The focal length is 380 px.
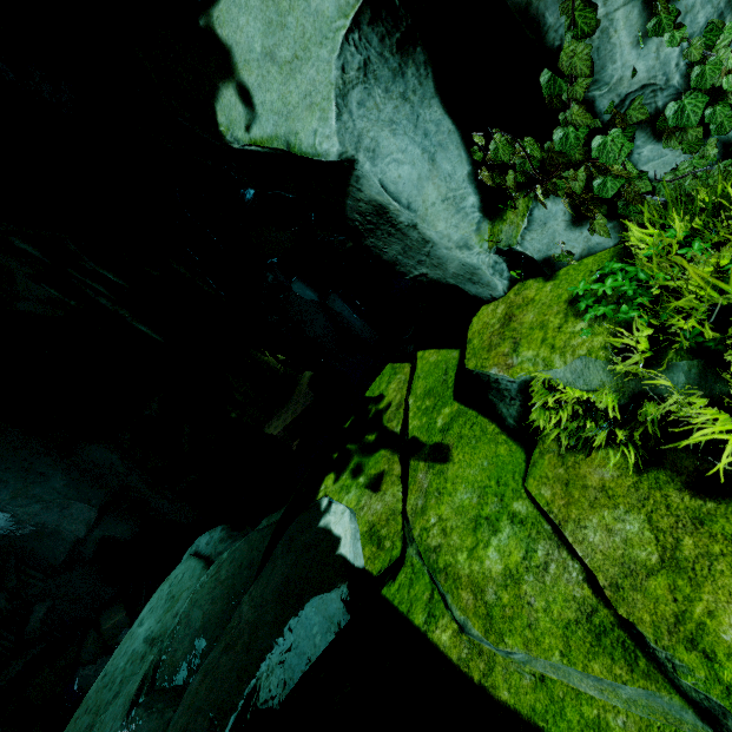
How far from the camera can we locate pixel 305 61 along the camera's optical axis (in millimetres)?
2591

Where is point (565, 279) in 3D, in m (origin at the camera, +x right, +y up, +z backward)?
(1.59, 0.69, -2.97)

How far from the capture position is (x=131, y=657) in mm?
8502

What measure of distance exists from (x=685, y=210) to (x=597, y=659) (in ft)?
9.17

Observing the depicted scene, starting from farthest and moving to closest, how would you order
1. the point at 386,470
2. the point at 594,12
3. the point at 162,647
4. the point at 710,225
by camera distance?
1. the point at 162,647
2. the point at 386,470
3. the point at 710,225
4. the point at 594,12

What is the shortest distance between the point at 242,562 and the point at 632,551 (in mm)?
6871

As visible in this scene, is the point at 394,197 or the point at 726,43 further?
the point at 394,197

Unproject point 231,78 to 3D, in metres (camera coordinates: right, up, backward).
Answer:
(-1.02, 2.20, -2.87)

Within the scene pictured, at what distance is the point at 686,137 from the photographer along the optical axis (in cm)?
227

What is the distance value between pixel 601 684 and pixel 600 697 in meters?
0.08

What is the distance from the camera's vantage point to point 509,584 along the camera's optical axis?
2793mm

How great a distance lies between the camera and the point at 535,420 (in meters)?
3.06

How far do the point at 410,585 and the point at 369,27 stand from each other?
14.6ft

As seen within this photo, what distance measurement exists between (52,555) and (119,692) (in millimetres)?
11032

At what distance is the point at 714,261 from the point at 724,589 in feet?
5.35

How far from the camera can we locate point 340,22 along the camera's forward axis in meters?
2.41

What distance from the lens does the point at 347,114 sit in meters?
2.73

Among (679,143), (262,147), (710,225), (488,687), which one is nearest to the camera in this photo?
(710,225)

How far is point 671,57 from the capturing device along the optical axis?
2.01m

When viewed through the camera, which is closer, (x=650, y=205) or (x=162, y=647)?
(x=650, y=205)

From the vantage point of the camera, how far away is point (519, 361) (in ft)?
9.39

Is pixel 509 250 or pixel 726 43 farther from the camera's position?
pixel 509 250

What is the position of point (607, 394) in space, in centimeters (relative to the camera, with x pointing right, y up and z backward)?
(153, -18, -236)
